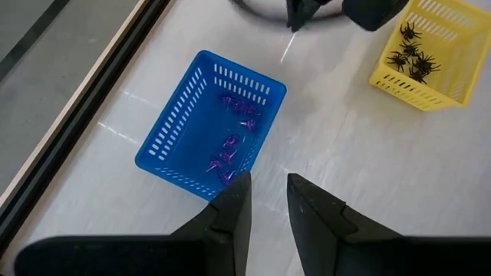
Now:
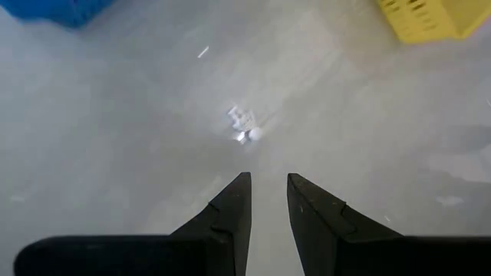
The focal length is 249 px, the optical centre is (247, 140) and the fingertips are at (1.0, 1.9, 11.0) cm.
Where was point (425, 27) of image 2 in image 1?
[435, 102]
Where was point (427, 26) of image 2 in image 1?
[436, 101]
